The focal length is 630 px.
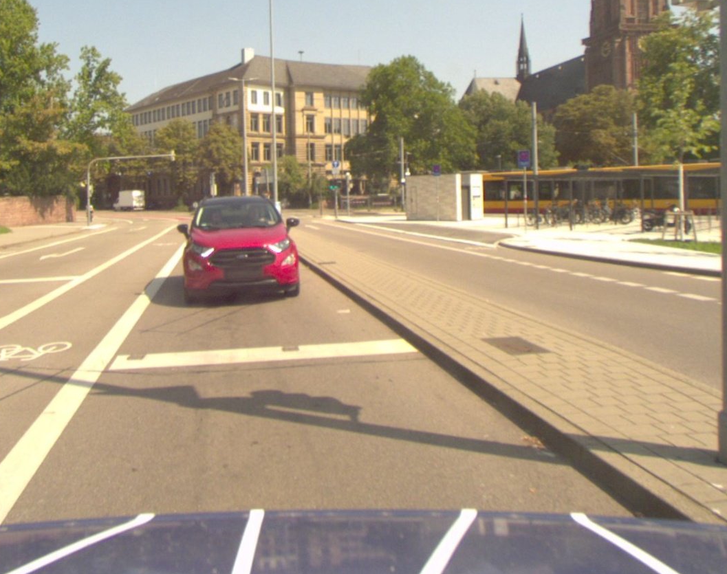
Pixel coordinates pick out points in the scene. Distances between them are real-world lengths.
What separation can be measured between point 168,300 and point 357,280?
3.27 m

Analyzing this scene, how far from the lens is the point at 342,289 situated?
10.3 metres

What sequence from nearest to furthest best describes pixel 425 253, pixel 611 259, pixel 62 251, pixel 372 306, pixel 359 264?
pixel 372 306 < pixel 359 264 < pixel 611 259 < pixel 425 253 < pixel 62 251

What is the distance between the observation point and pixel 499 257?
1680cm

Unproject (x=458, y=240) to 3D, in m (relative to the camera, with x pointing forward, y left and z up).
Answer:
(22.83, -3.16, 1.68)

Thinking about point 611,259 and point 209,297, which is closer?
point 209,297

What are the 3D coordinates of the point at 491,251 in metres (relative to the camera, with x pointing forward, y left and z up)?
(18.52, -3.44, 1.06)

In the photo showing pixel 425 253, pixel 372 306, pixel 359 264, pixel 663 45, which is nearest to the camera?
pixel 372 306

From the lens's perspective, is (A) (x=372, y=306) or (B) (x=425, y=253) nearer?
(A) (x=372, y=306)

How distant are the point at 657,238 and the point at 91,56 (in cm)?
4564

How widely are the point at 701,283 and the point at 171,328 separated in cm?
929

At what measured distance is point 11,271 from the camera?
1556cm

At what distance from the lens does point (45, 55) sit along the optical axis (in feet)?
151

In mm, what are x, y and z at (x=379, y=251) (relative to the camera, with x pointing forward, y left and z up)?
(18145, -335, 1038)

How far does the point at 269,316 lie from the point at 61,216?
48.0 metres

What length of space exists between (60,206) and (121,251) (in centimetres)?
3357

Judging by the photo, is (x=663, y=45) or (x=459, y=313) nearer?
(x=459, y=313)

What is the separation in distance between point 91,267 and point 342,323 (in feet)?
34.0

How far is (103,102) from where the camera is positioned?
4760cm

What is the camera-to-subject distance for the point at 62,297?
1104 centimetres

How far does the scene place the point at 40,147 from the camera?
4411cm

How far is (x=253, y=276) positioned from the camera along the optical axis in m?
9.08

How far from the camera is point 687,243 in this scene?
21112 mm
